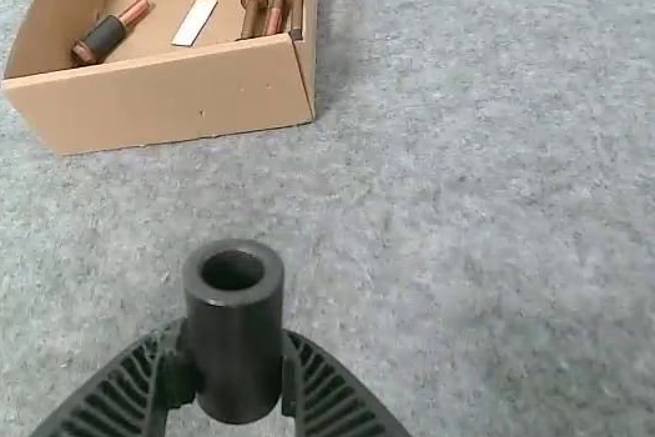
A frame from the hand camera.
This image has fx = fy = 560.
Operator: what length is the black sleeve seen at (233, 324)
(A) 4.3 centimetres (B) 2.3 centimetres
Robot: A
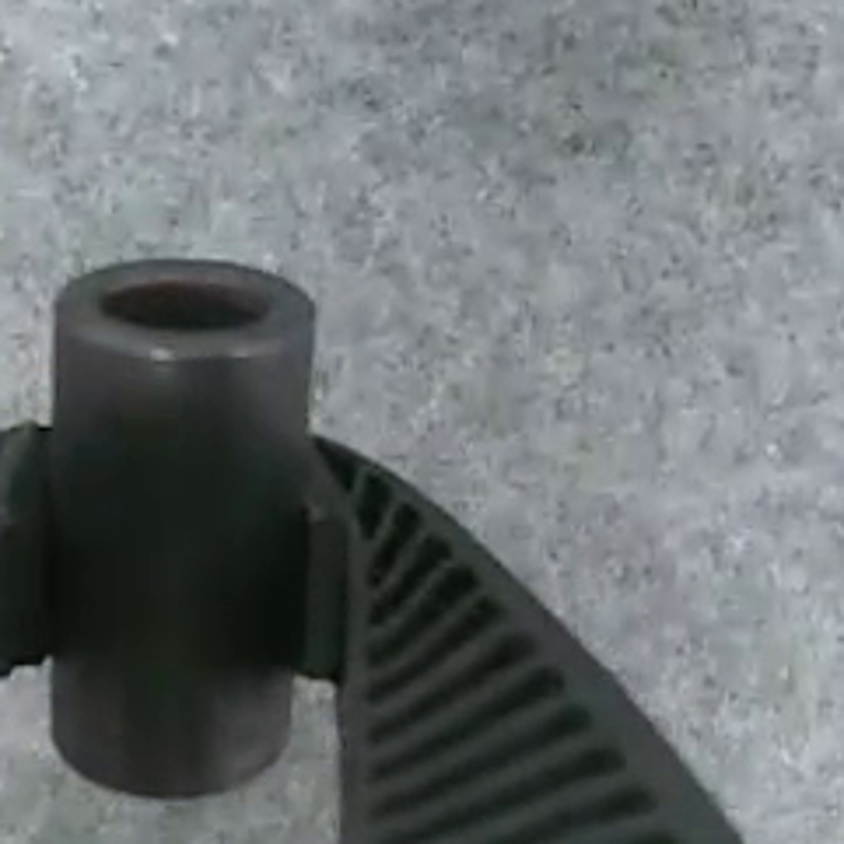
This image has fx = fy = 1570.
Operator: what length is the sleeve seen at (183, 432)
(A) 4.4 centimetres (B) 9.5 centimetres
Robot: A
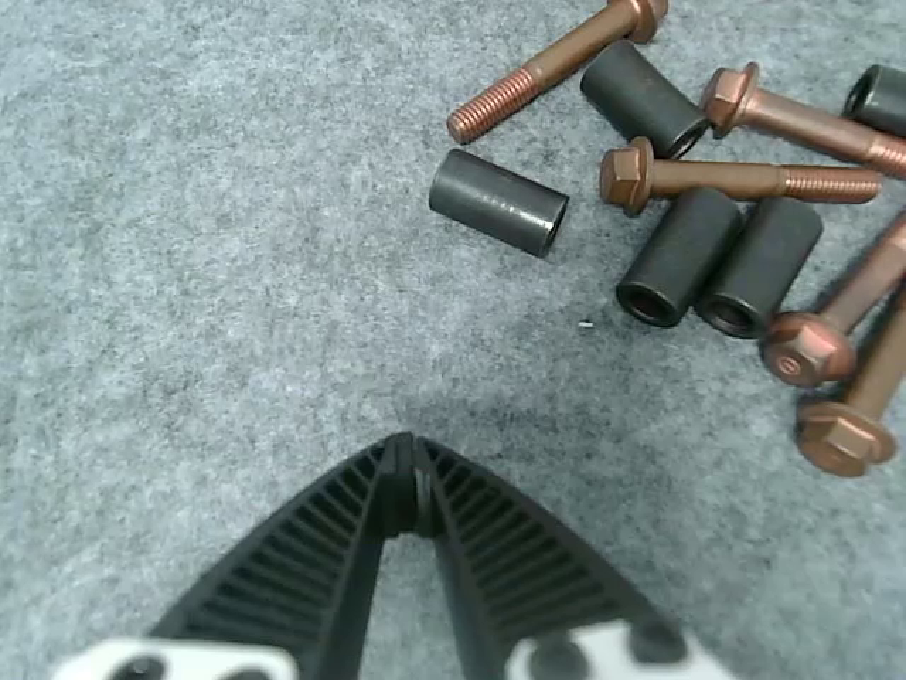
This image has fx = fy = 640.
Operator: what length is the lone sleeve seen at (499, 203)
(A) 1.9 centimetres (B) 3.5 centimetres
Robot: B
